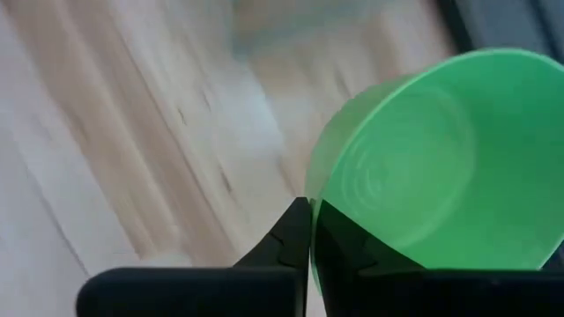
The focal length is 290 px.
**Question:** Say the depth of the green mini bowl at column 424, row 158. Measure in millimetres.
**Answer:** Its depth is about 149 mm.

**Question:** Tell me whether pixel column 449, row 148 is closer to the camera than pixel column 217, row 234.
**Answer:** Yes

**Question:** What is the depth value of pixel column 61, row 23 (millimetres)?
**Answer:** Its depth is about 241 mm.

**Question:** Range to pixel column 14, row 144 (millimetres)?
**Answer:** That's 235 mm.

**Question:** So how far away from us is pixel column 341, row 289 in this picture (millimetres)?
**Answer:** 69 mm or so.

**Question:** How far is pixel column 412, row 178 from me, looking through this camera (millimetres)?
**Answer:** That's 151 mm.

**Question:** Give me the direct distance from pixel column 449, row 148 to the green mini bowl at column 424, row 158. Measure in millimetres.
**Answer:** About 15 mm, straight-line.

